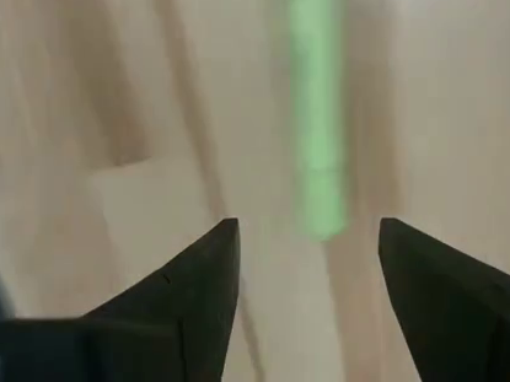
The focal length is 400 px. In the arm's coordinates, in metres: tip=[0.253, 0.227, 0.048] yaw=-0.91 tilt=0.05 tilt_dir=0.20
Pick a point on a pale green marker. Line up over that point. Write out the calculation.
Pale green marker: at (312, 85)
Spot straight below the gripper: (294, 166)
Gap right in the image ≈ 0.007 m
Gap up in the image ≈ 0.033 m
Image right, in the arm's axes = (cos(yaw), sin(yaw)) = (cos(-0.91), sin(-0.91)) = (0.614, -0.790)
Image up, in the arm's axes = (-sin(yaw), cos(yaw)) = (0.790, 0.614)
Move = gap right × image right + gap up × image up = 0.007 × (0.614, -0.790) + 0.033 × (0.790, 0.614) = (0.030, 0.015) m
Target = tip + move = (0.253, 0.227) + (0.030, 0.015) = (0.283, 0.242) m
Length of the move = √(0.030² + 0.015²) = 0.034 m
Already lined up (within 0.02 m)? 0.034 ≥ 0.02, so no
